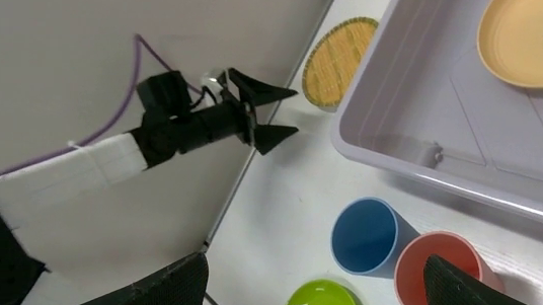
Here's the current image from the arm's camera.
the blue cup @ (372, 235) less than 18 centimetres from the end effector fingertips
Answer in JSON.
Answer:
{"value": false}
